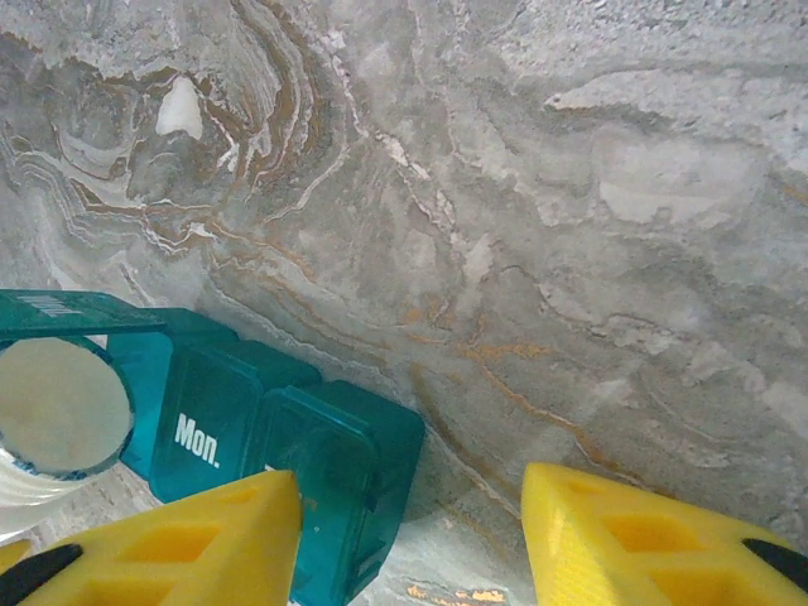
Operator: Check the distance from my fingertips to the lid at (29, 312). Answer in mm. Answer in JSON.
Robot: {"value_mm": 86}
